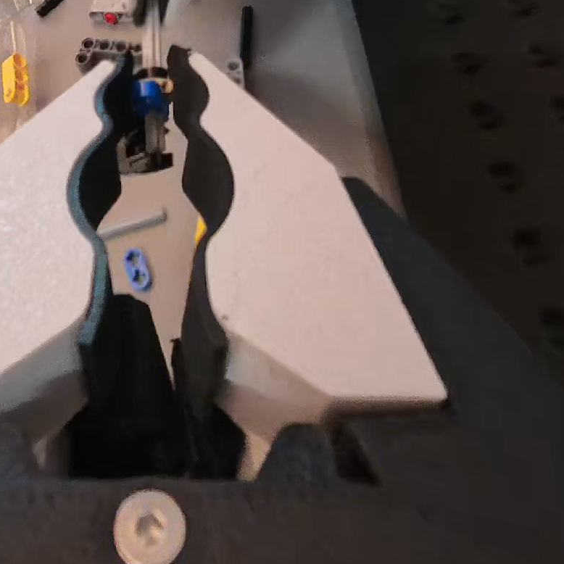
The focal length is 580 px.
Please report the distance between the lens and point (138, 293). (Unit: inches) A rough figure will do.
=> About 8 in.
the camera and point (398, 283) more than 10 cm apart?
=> Nope.
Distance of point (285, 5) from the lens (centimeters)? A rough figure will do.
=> About 24 cm.
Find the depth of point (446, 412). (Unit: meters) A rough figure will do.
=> About 0.07 m.
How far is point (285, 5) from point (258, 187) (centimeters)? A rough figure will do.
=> About 18 cm.
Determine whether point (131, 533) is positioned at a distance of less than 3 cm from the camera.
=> Nope.
